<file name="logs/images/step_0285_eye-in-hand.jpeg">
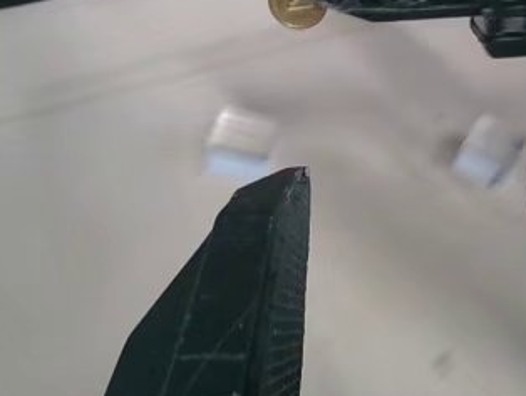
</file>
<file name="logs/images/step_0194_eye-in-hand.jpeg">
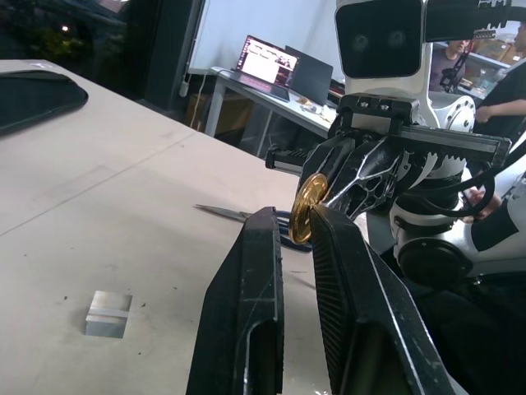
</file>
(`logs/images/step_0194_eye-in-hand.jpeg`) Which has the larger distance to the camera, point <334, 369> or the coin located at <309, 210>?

the coin located at <309, 210>

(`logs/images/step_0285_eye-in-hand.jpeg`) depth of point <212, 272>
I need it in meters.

around 0.073 metres

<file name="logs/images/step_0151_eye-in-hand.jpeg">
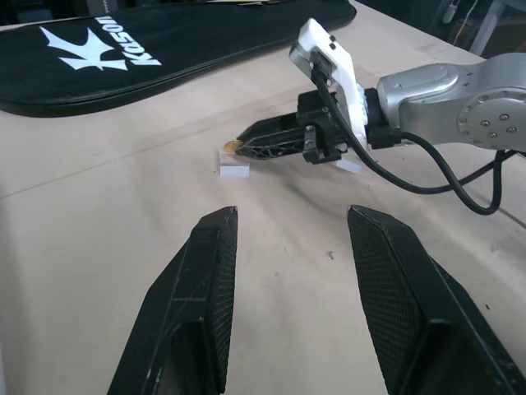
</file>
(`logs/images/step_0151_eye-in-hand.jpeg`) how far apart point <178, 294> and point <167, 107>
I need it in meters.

around 0.375 metres

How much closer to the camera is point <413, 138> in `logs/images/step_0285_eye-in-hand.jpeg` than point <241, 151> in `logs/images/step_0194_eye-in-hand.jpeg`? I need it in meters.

0.319 metres

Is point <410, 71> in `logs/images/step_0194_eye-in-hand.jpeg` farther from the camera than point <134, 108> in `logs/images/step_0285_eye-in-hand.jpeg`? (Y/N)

N

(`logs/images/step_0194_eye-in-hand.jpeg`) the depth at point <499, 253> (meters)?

around 0.301 metres

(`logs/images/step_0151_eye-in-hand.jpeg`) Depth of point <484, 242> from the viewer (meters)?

around 0.299 metres

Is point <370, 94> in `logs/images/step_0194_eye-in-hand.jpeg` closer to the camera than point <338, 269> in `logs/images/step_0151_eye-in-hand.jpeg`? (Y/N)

Y

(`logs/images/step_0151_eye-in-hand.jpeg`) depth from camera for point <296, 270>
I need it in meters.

around 0.259 metres

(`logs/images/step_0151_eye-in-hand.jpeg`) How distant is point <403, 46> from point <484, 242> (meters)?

around 0.440 metres

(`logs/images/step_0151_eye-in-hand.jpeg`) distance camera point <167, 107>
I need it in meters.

around 0.399 metres

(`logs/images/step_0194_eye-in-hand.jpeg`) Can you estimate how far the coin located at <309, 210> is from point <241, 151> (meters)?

around 0.580 metres

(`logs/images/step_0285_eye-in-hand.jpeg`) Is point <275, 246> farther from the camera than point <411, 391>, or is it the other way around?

point <411, 391>

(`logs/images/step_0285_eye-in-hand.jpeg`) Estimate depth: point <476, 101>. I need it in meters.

around 0.378 metres

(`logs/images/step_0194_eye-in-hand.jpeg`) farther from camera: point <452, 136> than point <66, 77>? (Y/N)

N

